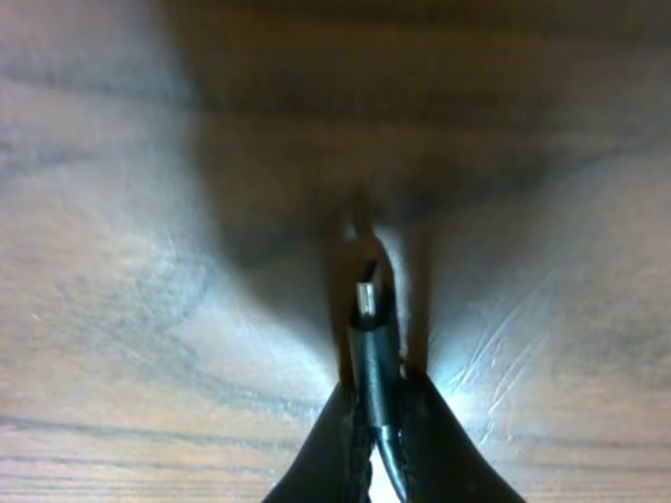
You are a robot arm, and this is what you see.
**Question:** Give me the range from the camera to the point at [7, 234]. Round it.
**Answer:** 3 inches

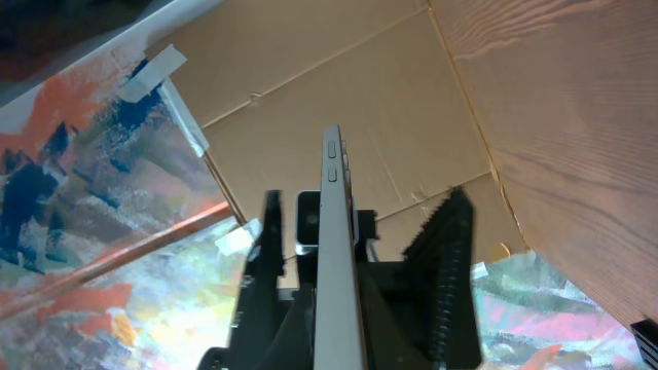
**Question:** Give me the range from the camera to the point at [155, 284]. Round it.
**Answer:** 36 inches

